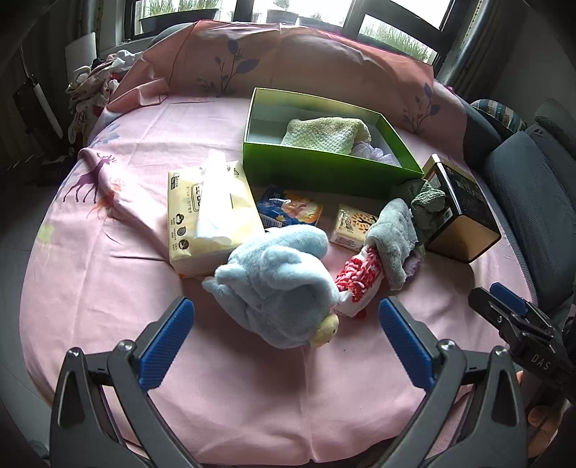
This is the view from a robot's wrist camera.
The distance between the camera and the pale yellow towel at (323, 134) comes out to 0.343 metres.
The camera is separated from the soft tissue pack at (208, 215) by 0.179 metres.
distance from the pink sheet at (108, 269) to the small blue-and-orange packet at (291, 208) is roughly 0.226 metres
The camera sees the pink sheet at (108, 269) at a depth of 0.184 metres.
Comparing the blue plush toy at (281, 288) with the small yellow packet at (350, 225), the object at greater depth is the small yellow packet.
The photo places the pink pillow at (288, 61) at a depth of 0.442 metres.
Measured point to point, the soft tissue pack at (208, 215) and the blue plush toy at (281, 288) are 0.089 metres apart.
